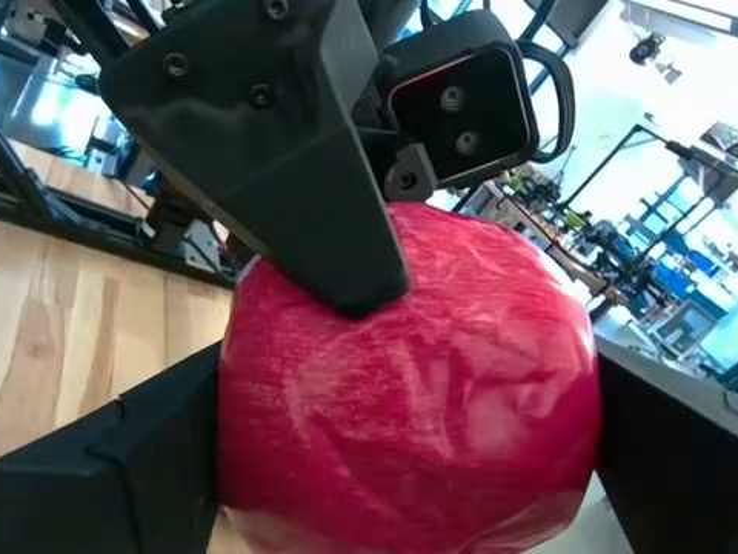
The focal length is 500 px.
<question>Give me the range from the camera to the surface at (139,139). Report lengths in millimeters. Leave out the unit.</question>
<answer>103</answer>
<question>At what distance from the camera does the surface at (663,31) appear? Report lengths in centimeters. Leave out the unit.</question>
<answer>415.6</answer>
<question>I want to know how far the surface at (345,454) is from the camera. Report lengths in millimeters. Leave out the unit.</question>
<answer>74</answer>
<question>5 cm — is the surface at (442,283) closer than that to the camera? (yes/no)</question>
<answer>No.</answer>
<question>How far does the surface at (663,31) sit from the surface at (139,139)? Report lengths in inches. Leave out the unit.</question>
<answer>204.5</answer>
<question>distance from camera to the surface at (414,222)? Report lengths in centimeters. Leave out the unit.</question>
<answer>9.4</answer>
